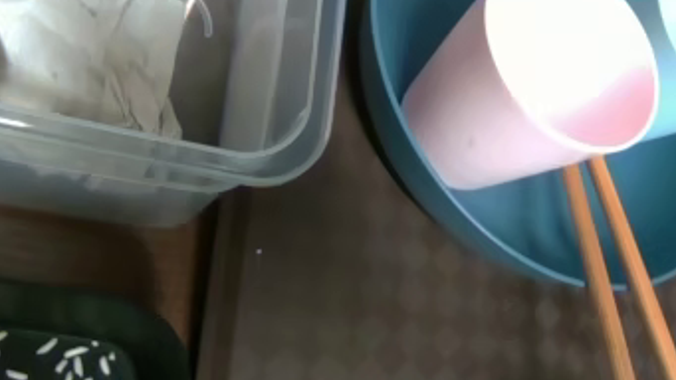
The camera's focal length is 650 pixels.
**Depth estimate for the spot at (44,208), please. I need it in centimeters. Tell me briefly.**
21.9cm, roughly.

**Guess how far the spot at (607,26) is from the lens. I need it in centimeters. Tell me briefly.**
That's 24.3cm.

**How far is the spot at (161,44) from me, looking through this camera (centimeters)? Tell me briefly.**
That's 19.8cm.

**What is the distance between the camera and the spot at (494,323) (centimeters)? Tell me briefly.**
That's 28.1cm.

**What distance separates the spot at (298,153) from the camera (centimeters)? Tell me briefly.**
Roughly 16.0cm.

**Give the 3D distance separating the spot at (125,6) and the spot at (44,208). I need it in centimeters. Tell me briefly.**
It's about 7.4cm.

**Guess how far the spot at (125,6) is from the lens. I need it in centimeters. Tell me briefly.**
The spot at (125,6) sits about 19.7cm away.

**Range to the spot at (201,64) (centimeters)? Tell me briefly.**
Approximately 25.6cm.

